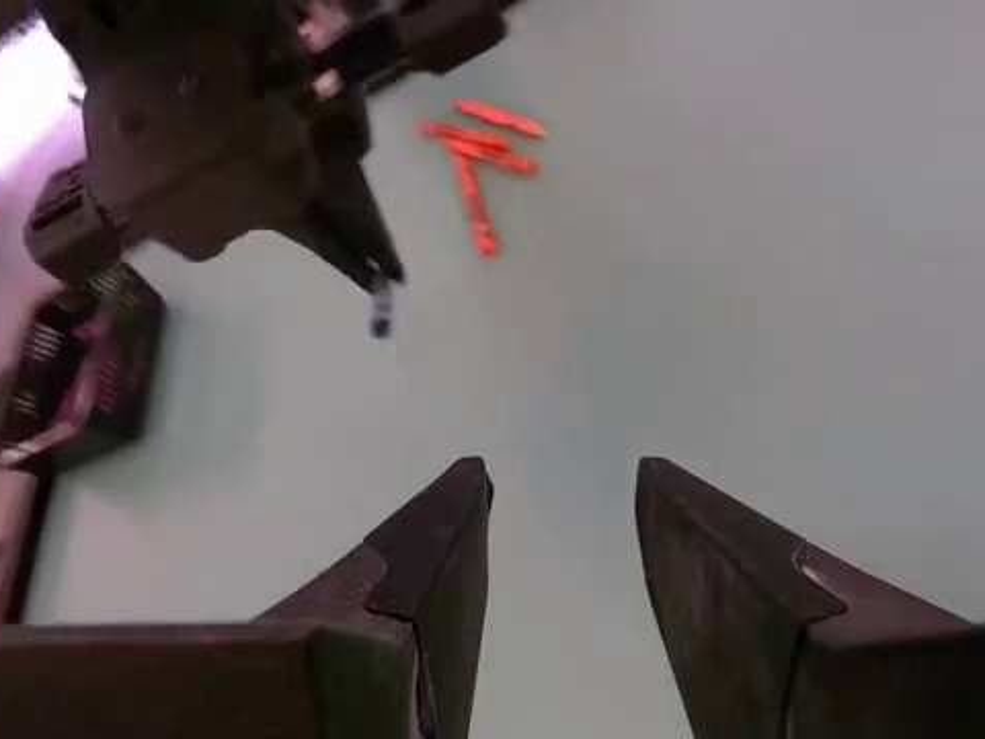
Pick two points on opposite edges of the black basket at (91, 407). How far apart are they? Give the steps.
Physical size ≈ 16.1 cm
Edge pixels: (20, 469), (148, 284)
Size in pixels = √((148 - 20)² + (469 - 284)²) = 225 px
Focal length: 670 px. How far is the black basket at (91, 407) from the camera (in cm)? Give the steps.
Distance from the camera = focal length · physical size / size in pixels = 670 · 16.1 / 225 = 47.9 cm
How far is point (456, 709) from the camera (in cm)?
7.8
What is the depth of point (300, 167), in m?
0.189
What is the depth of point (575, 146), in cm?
39.2
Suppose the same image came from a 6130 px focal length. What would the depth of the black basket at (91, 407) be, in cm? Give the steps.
Distance from the camera = focal length · physical size / size in pixels = 6130 · 16.1 / 225 = 438.6 cm
